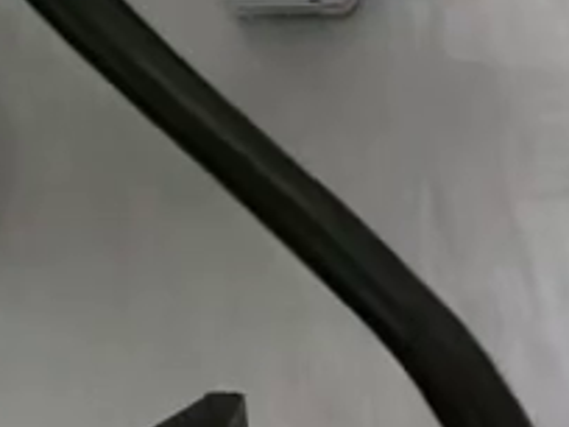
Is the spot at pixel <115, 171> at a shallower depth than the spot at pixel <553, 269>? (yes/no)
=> No
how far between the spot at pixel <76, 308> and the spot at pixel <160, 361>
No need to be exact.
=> Close to 3 cm.
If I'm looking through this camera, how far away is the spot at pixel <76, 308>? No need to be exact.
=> That's 27 cm.
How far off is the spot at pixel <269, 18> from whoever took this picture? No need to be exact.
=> It's about 29 cm away.
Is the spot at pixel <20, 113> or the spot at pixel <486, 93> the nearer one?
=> the spot at pixel <486, 93>
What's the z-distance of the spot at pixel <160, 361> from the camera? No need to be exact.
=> The camera is 26 cm from the spot at pixel <160, 361>.
